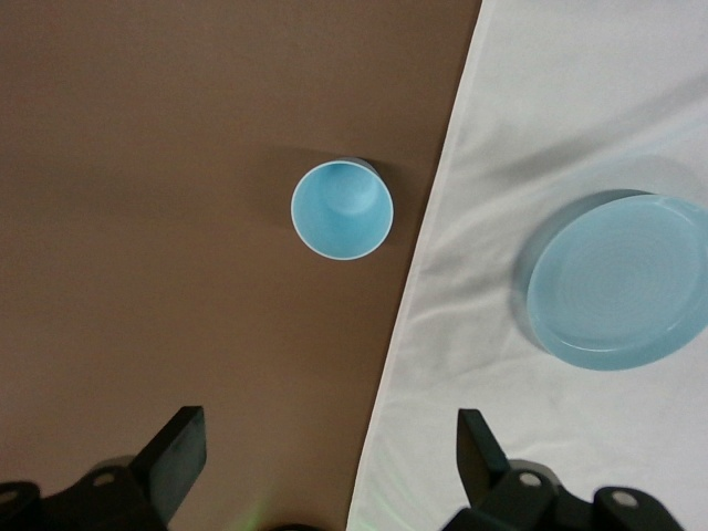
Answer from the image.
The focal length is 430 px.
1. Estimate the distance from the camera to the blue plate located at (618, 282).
42.1 cm
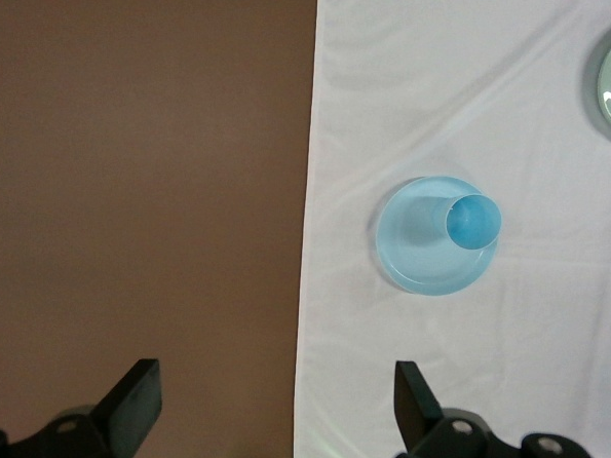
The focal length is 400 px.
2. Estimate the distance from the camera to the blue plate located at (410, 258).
62.2 cm
